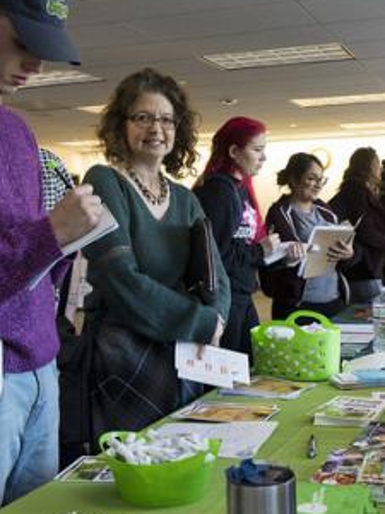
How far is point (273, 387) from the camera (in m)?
1.962
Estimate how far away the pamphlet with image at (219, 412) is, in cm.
174.7
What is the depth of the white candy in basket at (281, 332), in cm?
211.5
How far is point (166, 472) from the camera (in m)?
1.180
